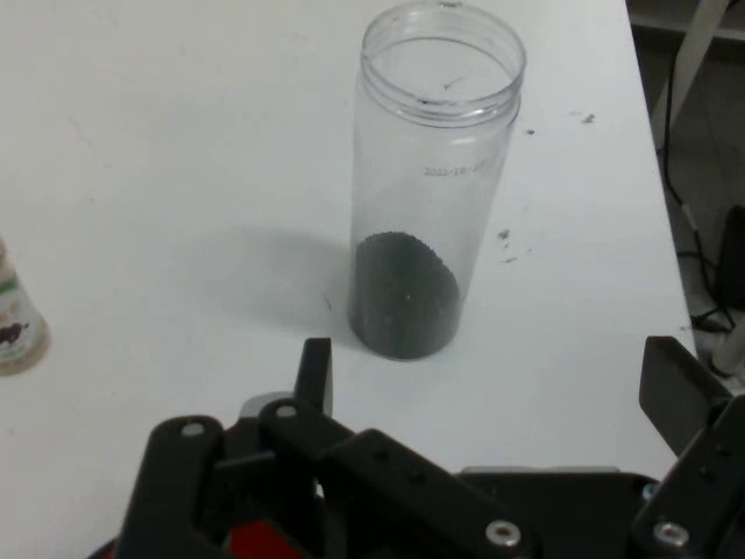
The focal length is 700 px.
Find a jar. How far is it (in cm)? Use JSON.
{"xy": [440, 63], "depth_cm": 28.1}
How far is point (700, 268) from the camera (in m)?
1.12
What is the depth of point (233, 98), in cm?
50.1
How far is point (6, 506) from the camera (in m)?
0.33
